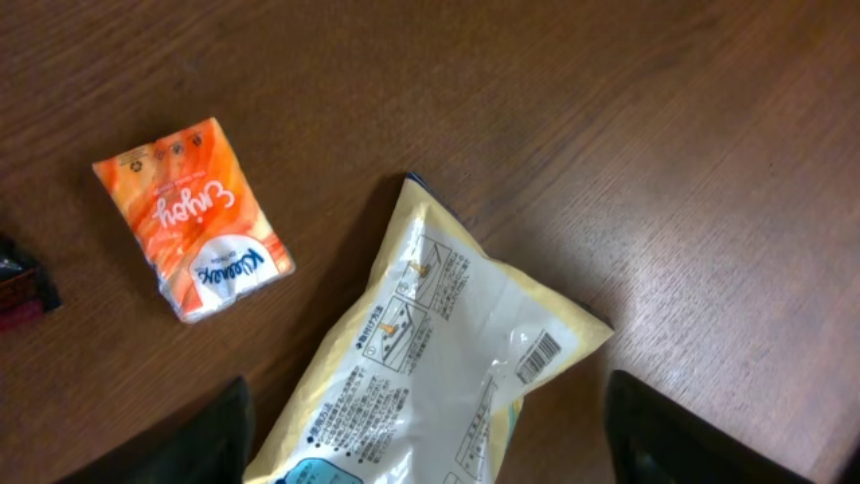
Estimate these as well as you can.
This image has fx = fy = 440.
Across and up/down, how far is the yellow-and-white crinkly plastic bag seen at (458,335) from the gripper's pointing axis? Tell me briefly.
It's 0.5 inches right and 2.2 inches down.
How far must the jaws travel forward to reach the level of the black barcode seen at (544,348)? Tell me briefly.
3.6 inches from the fingertips.
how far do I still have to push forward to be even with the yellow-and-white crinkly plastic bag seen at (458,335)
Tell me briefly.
About 3.7 inches, forward only.
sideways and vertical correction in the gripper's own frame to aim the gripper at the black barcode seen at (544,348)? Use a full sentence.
It's 2.1 inches right and 2.4 inches down in the gripper's frame.
